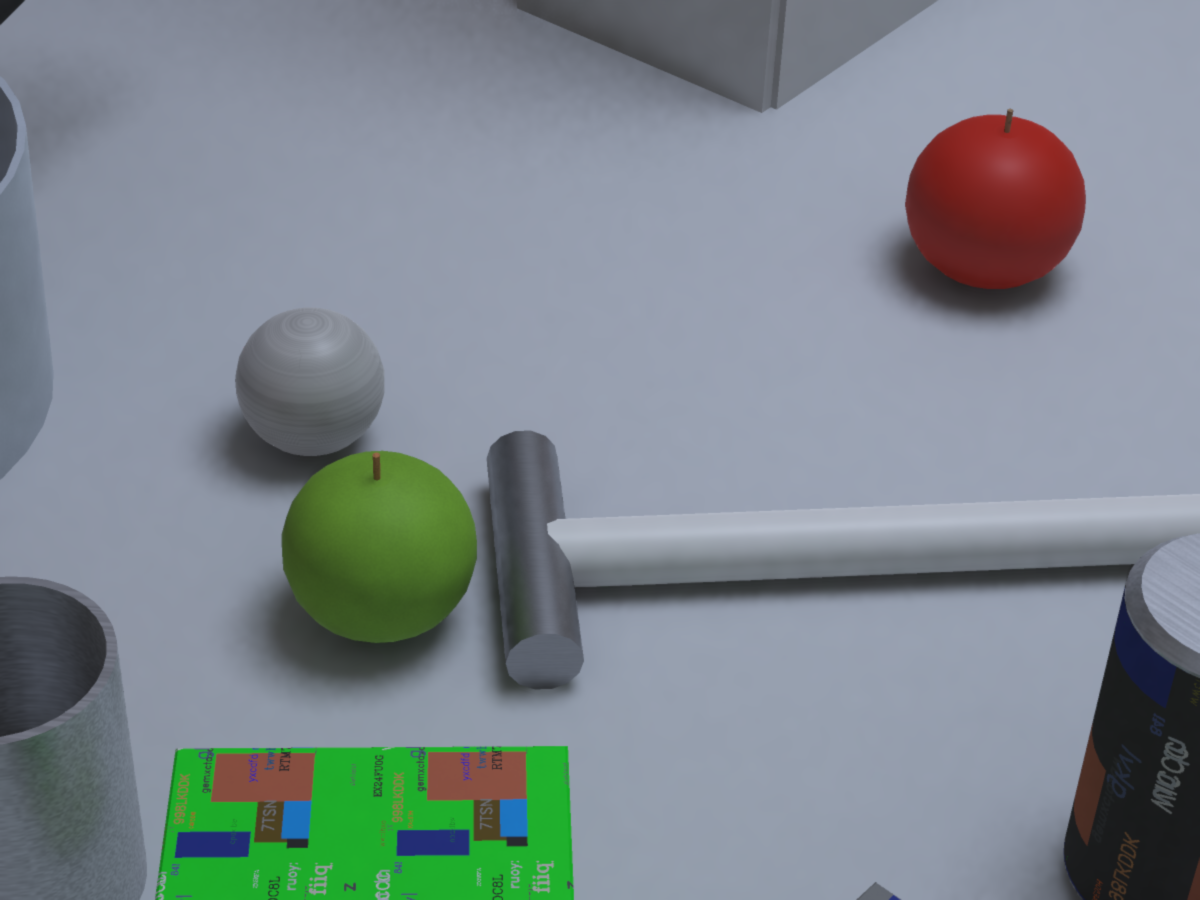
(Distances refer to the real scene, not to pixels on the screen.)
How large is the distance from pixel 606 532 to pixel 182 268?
0.26 m

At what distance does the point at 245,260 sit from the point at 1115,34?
46.8 centimetres

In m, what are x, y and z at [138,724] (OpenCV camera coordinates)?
(-0.156, 0.093, 0.790)

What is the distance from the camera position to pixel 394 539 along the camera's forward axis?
2.572ft

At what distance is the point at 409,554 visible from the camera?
78.5cm

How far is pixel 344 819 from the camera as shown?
0.55 m

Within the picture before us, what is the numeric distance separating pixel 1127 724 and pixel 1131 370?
0.30 metres

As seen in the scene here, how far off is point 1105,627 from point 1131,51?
427 mm

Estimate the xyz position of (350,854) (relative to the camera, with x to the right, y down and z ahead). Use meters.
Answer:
(-0.058, 0.094, 0.541)

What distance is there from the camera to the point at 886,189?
3.485 feet

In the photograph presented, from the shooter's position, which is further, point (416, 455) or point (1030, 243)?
point (1030, 243)

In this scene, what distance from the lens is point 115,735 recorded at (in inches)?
26.92

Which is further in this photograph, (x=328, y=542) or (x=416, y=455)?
(x=416, y=455)

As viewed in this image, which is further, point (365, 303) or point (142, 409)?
point (365, 303)

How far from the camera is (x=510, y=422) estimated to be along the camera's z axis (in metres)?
0.92

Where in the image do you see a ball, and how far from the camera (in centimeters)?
[310, 381], 86.4 centimeters

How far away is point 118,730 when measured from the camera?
2.250ft

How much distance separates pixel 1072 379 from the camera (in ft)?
3.14
